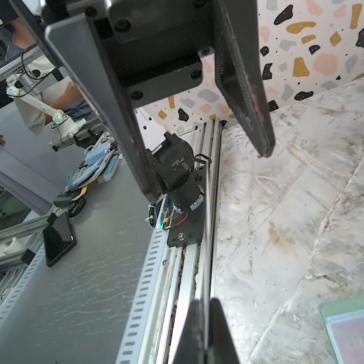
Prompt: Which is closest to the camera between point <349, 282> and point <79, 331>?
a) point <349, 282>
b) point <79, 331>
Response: a

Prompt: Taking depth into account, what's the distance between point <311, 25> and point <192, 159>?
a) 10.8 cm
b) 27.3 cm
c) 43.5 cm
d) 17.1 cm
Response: c

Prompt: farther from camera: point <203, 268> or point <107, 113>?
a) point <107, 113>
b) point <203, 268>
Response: b

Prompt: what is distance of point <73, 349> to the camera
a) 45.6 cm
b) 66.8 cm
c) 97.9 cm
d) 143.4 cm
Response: a

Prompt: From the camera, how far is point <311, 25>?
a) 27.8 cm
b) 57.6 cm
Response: b

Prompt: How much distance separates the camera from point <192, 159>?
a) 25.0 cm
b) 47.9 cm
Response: b

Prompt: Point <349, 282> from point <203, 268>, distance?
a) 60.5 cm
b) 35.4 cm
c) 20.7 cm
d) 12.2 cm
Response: c

